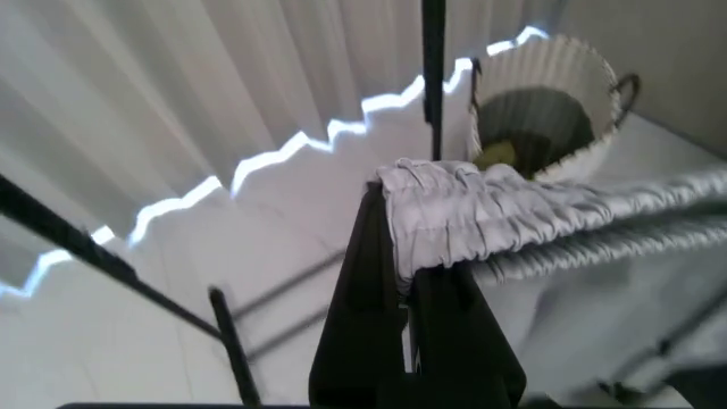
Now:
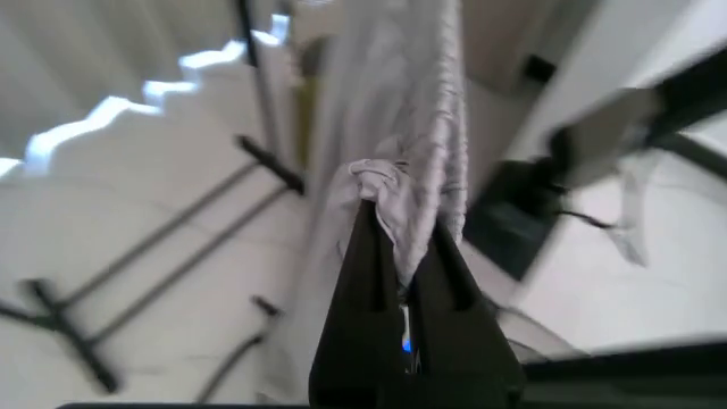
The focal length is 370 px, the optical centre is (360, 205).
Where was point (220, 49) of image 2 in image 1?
[399, 93]
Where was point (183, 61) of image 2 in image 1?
[363, 103]
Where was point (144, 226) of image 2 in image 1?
[304, 258]
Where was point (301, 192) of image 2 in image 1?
hidden
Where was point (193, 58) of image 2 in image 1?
[370, 101]
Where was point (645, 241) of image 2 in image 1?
out of view
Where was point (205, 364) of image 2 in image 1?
out of view
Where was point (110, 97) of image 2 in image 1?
[299, 133]
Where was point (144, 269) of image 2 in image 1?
[298, 301]
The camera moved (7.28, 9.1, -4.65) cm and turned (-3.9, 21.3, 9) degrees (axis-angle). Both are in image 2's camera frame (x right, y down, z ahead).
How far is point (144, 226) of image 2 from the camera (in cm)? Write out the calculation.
Same point in image 1: (304, 258)
Lens distortion: small
With the camera's turn undone = (304, 258) rotated by (3.9, -21.3, -9) degrees = (158, 259)
Parallax in y = 259 − 226 = 33 px
Pixels from centre = 259 − 205 = 54 px
Depth = (focal length × move down − pixels from centre × move ahead) ÷ parallax = (370 × 9.1 − 54 × (-4.65)) ÷ 33 = (3367 − (-251.1)) ÷ 33 = 3618.1 ÷ 33 = 109.6 cm
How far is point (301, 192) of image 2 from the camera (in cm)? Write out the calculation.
Same point in image 1: hidden, so can't triangulate
Depth by eye ≈ 119.2 cm
